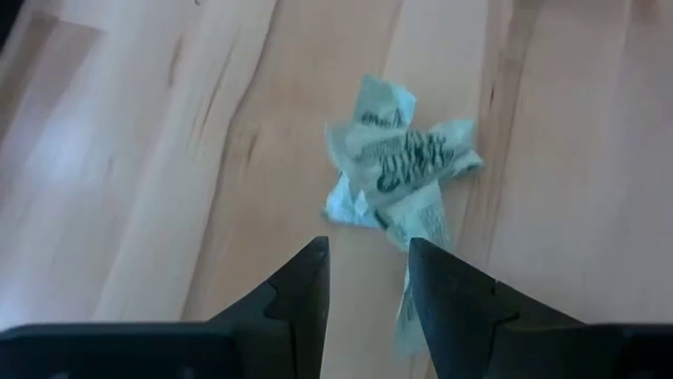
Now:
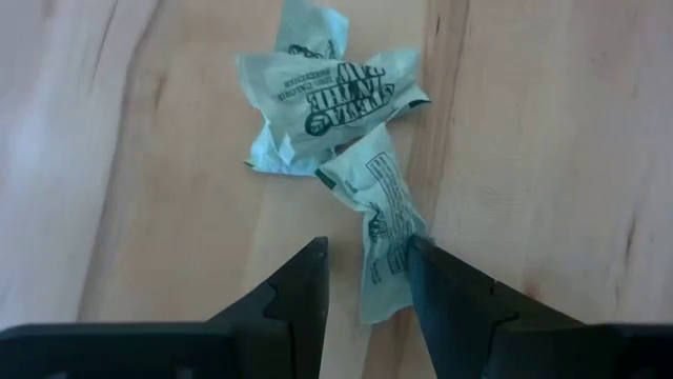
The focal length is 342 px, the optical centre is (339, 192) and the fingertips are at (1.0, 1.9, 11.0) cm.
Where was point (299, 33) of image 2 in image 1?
[372, 102]
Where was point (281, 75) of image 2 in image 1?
[359, 141]
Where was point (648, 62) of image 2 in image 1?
out of view
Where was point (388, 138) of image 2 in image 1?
[439, 193]
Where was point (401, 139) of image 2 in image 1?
[456, 197]
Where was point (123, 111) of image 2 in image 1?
[222, 162]
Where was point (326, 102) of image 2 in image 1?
[396, 165]
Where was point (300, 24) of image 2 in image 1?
[373, 97]
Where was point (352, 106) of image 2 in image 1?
[417, 169]
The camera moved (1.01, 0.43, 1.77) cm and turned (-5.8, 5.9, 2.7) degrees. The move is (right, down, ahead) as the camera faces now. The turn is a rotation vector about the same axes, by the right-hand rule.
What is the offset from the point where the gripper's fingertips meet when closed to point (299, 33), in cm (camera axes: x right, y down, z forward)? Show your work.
Match in image 1: (372, 102)
Lens distortion: small
Corrected for the turn = (372, 102) rotated by (5.8, -5.9, -2.7) degrees = (332, 64)
Shift in x = 332 − 299 = 33 px
Pixels from centre = 332 − 339 = -7 px
Depth = (focal length × move right − pixels from centre × move ahead) ÷ shift = (342 × 1.01 − (-7) × 1.77) ÷ 33 = (345.42 − (-12.39)) ÷ 33 = 357.81 ÷ 33 = 10.8 cm
Right of the camera = (x − centre x) × depth ÷ focal length = (299 − 339) × 10.8 ÷ 342 = -1.3 cm
Down from the camera = (y − centre y) × depth ÷ focal length = (33 − 192) × 10.8 ÷ 342 = -5.0 cm
Offset = (right, down, depth) − fingertips = (-1.3, -5.0, 10.8) − (1.0, 1.9, 11.0) = (-2.3, -6.9, -0.2) cm
Between the fingers? no
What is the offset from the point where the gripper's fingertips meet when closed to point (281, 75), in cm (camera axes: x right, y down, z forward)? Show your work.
Match in image 1: (359, 141)
Lens distortion: small
Corrected for the turn = (359, 141) rotated by (5.8, -5.9, -2.7) degrees = (320, 105)
Shift in x = 320 − 281 = 39 px
Pixels from centre = 320 − 339 = -19 px
Depth = (focal length × move right − pixels from centre × move ahead) ÷ shift = (342 × 1.01 − (-19) × 1.77) ÷ 39 = (345.42 − (-33.63)) ÷ 39 = 379.05 ÷ 39 = 9.7 cm
Right of the camera = (x − centre x) × depth ÷ focal length = (281 − 339) × 9.7 ÷ 342 = -1.6 cm
Down from the camera = (y − centre y) × depth ÷ focal length = (75 − 192) × 9.7 ÷ 342 = -3.3 cm
Offset = (right, down, depth) − fingertips = (-1.6, -3.3, 9.7) − (1.0, 1.9, 11.0) = (-2.6, -5.2, -1.3) cm
Between the fingers? no
